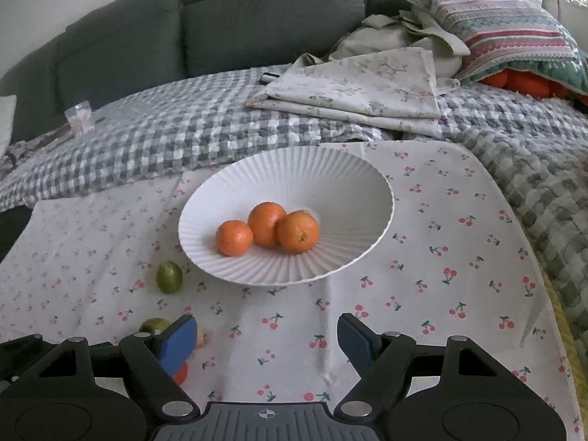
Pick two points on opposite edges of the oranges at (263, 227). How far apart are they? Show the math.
True span ≈ 4.3 cm
Edges: (258, 245), (272, 202)
Span in the image = √((272 - 258)² + (245 - 202)²) = 45 px
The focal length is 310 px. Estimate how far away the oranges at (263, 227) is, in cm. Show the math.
Depth = focal length × true span / span in the image = 310 × 4.3 / 45 = 29.6 cm
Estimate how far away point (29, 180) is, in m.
0.542
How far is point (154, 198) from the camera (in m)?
0.431
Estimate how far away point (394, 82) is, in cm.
44.7
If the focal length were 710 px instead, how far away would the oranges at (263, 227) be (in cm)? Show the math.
Depth = focal length × true span / span in the image = 710 × 4.3 / 45 = 67.8 cm
